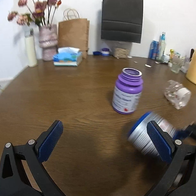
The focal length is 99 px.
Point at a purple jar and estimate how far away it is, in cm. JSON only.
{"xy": [127, 91], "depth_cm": 20.2}
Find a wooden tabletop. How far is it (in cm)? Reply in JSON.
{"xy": [56, 94], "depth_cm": 28.5}
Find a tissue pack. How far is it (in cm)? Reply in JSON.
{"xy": [67, 56], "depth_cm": 44.9}
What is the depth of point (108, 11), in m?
0.44
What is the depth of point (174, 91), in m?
0.26
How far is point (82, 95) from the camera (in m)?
0.29
